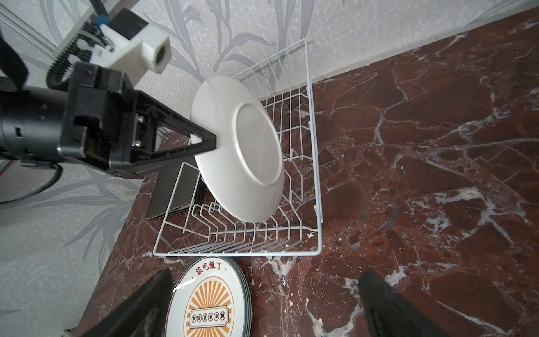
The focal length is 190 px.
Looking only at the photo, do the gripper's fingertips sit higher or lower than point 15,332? higher
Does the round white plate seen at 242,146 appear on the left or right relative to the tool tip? left
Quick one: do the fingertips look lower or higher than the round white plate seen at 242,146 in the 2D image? lower
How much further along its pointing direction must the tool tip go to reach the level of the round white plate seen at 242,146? about 0.156 m
